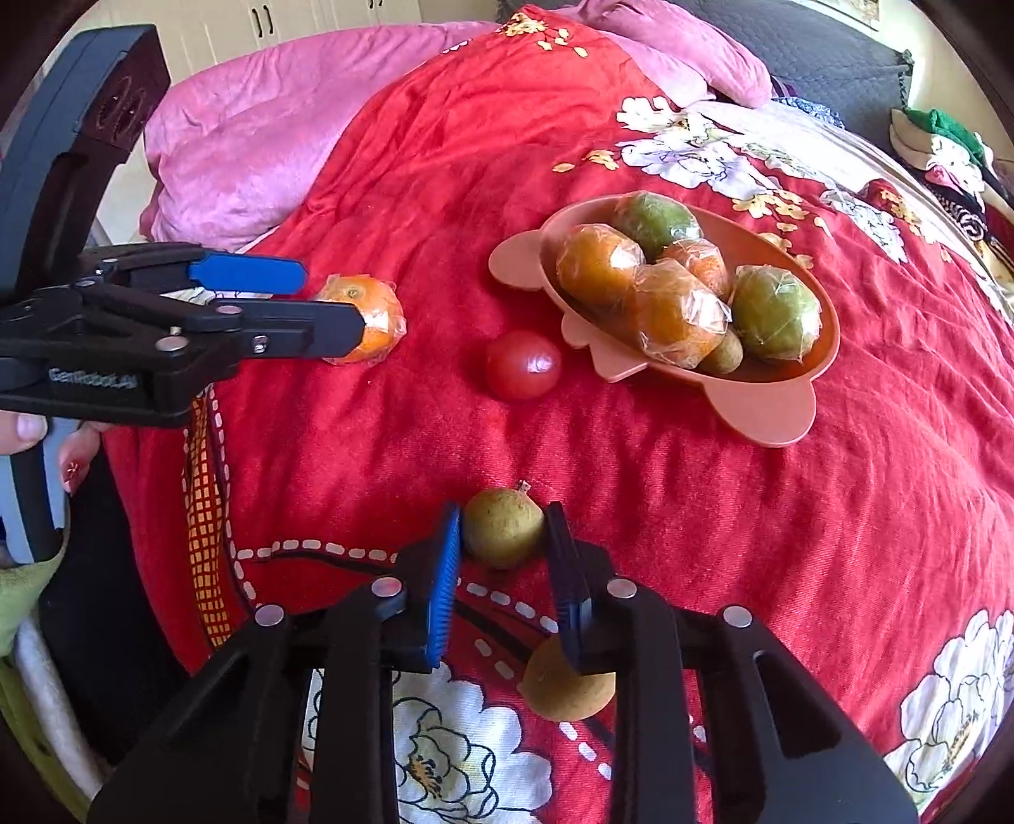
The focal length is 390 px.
If this photo were rotated 180 degrees, which would then sit nearer the top edge, the small brown fruit seen at x=503, y=532 or the orange seen at x=374, y=316?
the small brown fruit
Should the operator aim the camera further left or right to frame the pink plate seen at x=779, y=418 in the middle?
right
